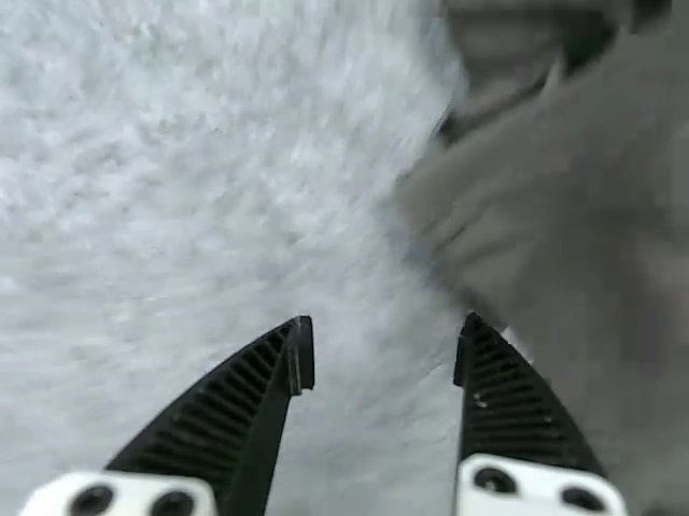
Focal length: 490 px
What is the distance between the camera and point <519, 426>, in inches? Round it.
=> 3
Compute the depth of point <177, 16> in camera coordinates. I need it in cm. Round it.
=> 12
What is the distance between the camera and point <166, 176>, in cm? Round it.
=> 14
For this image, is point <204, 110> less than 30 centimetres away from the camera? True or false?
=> True.
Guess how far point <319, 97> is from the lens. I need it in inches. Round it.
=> 5
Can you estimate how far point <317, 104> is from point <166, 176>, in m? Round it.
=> 0.05
